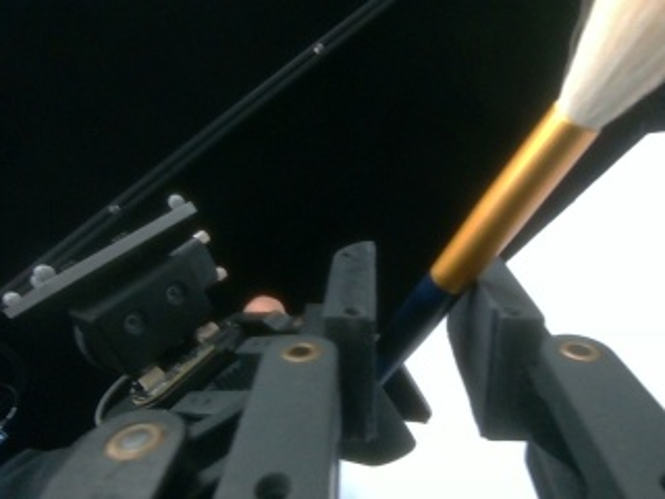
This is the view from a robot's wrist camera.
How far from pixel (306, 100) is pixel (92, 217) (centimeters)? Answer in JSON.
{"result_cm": 55.6}
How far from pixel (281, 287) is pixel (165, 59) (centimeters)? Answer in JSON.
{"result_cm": 58.7}
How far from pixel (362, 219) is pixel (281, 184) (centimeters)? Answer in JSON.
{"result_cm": 22.0}
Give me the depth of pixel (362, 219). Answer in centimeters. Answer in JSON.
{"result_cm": 115.2}
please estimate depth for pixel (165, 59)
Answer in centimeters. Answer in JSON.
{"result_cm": 102.1}
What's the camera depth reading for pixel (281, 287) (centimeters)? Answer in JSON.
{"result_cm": 117.1}
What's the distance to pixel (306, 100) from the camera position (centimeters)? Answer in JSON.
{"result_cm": 107.8}
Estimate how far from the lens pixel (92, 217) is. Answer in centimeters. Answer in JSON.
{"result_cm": 106.9}
